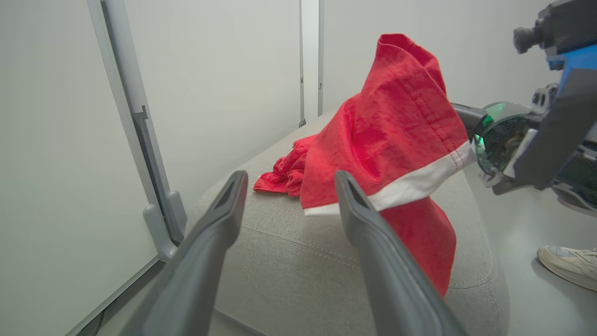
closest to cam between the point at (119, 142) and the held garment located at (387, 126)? held garment located at (387, 126)
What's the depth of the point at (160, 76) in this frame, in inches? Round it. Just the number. 23
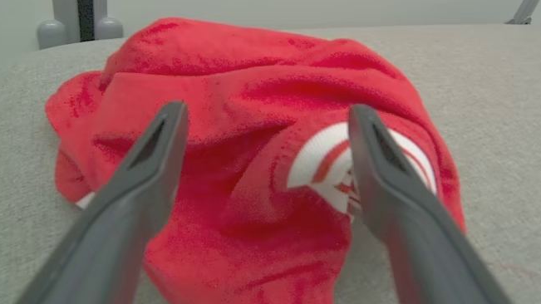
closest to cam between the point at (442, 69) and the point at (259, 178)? point at (259, 178)
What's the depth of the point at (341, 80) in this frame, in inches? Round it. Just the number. 6
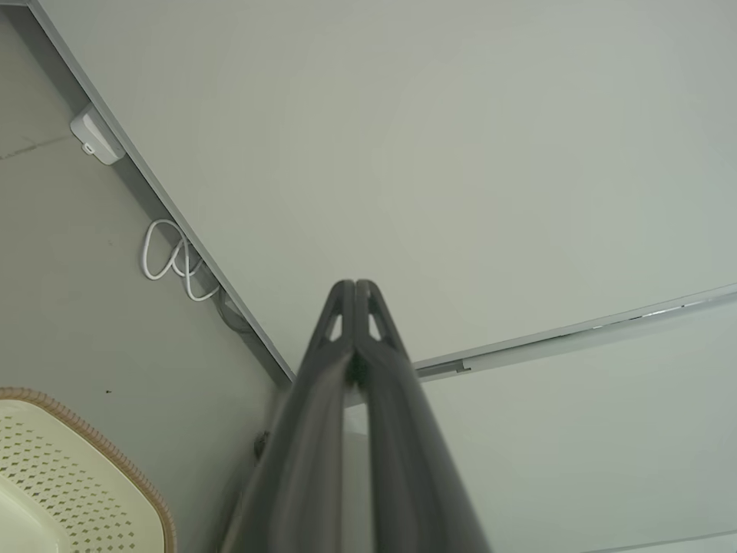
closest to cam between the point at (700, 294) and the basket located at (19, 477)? basket located at (19, 477)
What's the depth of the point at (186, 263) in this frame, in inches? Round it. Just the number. 32
